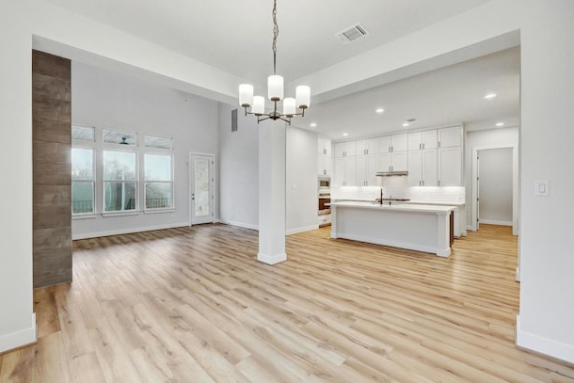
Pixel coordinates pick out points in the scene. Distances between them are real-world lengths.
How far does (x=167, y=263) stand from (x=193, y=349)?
2.51m

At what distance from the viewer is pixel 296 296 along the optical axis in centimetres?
299

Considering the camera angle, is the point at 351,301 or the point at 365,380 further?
the point at 351,301

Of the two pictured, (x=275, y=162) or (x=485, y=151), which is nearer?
(x=275, y=162)

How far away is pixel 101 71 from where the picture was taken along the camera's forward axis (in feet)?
20.5

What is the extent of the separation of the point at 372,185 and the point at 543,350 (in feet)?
20.4

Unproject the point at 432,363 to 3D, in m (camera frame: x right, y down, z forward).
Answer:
(1.07, 1.27, 1.87)

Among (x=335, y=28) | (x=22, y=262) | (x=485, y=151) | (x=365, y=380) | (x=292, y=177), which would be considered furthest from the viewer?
(x=485, y=151)

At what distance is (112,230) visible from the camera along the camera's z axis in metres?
6.51

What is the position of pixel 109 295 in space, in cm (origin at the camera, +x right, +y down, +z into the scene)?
(-215, 126, 299)

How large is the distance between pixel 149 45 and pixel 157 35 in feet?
0.67

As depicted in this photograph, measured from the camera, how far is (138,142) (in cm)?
699

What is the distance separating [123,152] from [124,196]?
1194 mm

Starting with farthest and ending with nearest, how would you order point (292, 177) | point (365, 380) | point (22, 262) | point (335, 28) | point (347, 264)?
point (292, 177) → point (347, 264) → point (335, 28) → point (22, 262) → point (365, 380)

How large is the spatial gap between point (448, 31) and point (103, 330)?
4.35 metres

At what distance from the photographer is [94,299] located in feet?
9.52

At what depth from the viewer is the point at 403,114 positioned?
18.3 ft

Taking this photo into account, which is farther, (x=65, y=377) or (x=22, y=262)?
(x=22, y=262)

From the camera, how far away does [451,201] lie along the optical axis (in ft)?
21.8

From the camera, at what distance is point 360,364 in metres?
1.86

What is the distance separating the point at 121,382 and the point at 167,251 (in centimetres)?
352

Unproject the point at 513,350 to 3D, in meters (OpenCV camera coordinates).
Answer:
(1.80, 1.27, 2.02)

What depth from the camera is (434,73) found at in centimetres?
358
